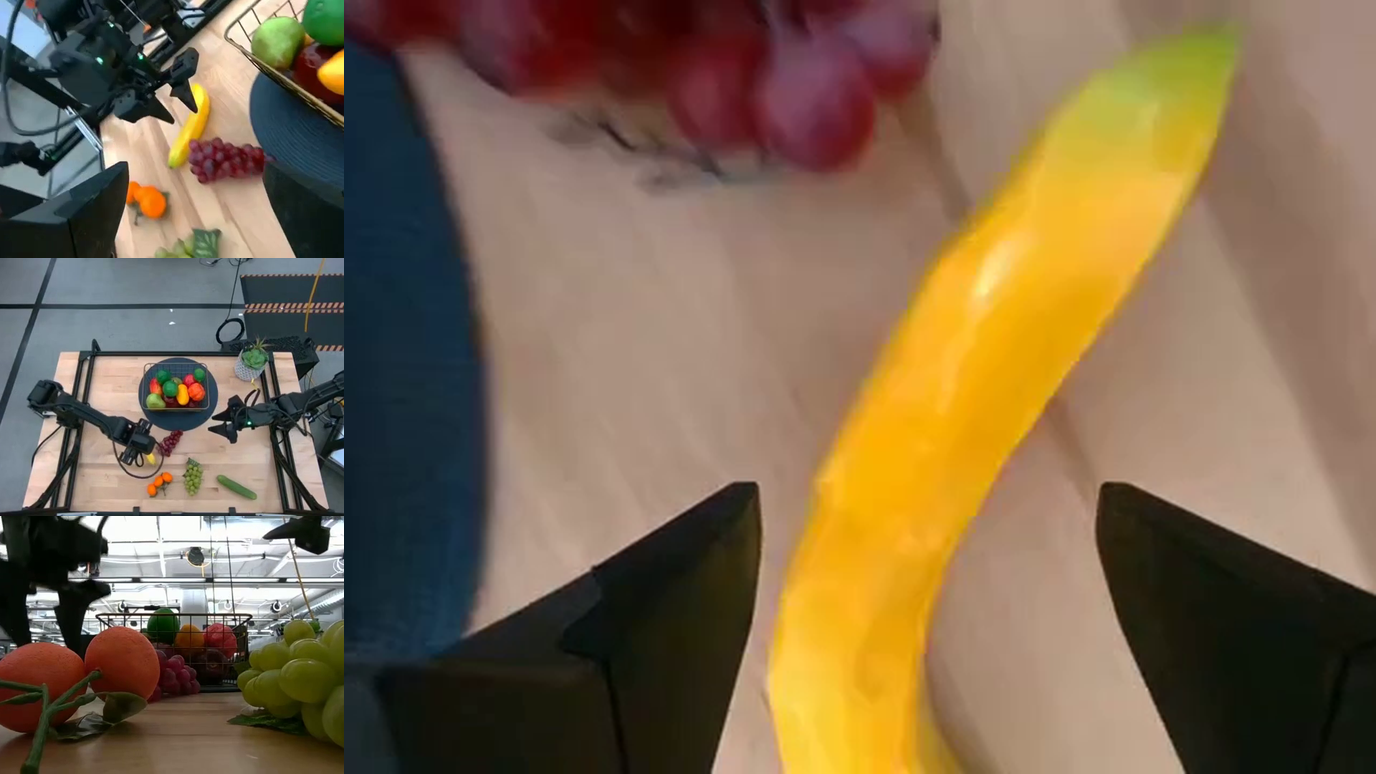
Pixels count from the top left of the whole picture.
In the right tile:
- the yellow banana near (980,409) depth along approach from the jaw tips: 1.3 cm.
